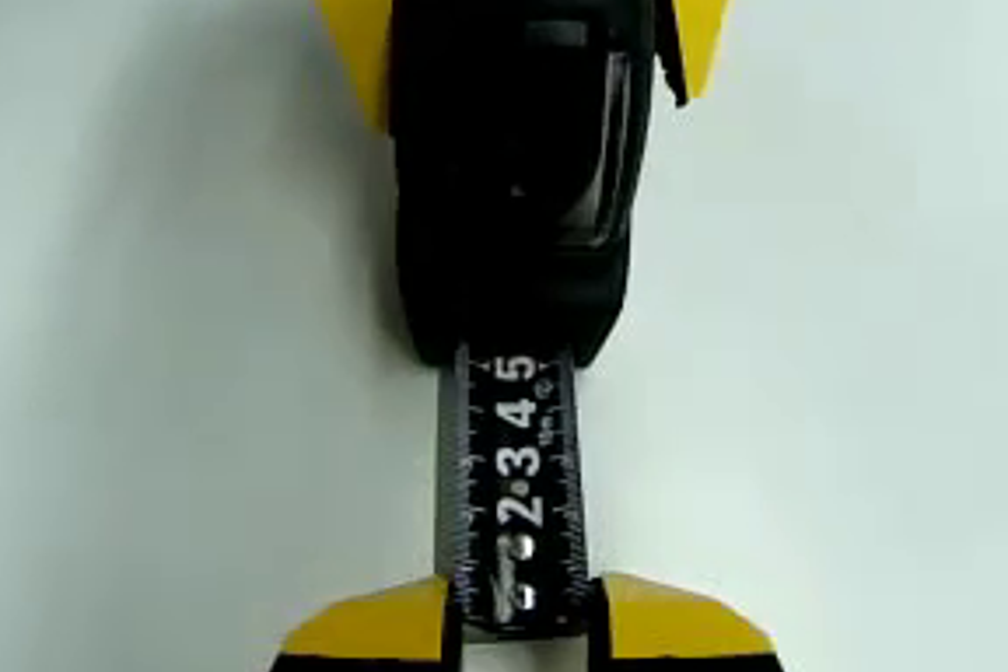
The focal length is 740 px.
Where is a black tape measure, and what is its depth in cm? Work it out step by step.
Position in the image: (519, 516)
Edges: (453, 493), (579, 493)
Size in pixels = 579 - 453 = 126 px
Physical size: about 2.2 cm
Depth = focal length * physical size / size in pixels = 740 * 2.2 / 126 = 12.9 cm
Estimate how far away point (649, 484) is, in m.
0.14
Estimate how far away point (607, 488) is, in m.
0.14
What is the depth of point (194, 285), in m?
0.17
